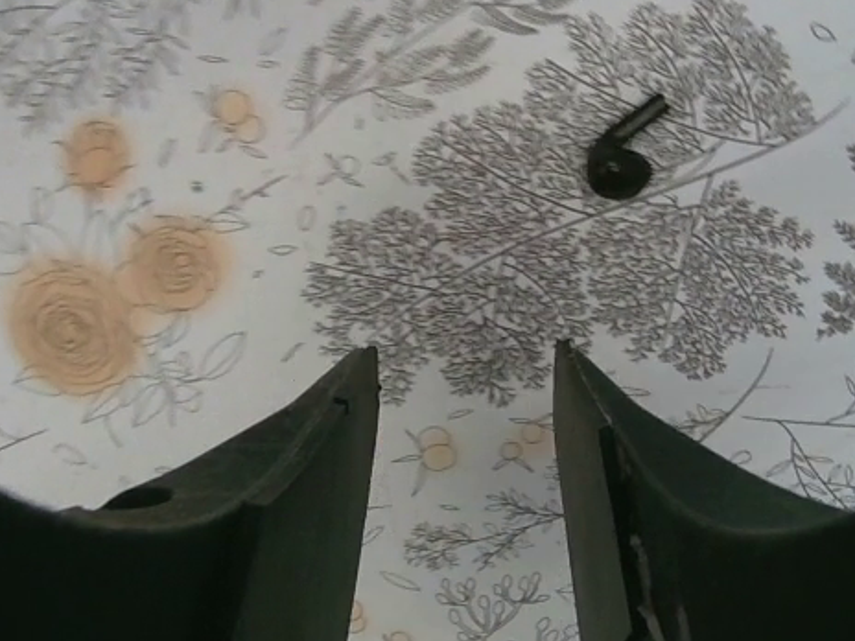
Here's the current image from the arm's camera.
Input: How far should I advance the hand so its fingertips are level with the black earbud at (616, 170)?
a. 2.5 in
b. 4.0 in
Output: a
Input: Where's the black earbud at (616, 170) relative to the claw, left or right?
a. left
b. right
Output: b
